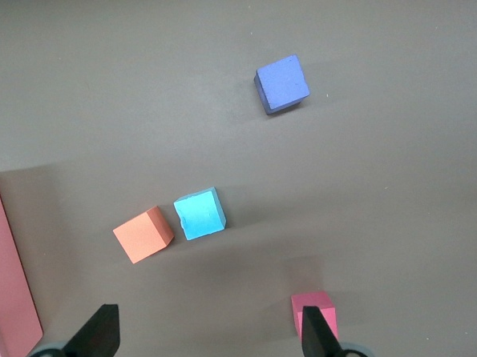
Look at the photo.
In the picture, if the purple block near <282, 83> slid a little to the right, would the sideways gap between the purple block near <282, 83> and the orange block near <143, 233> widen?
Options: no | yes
yes
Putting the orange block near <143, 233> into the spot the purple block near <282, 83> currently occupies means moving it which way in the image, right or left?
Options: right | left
right
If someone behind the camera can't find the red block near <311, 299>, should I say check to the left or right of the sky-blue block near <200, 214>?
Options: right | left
right
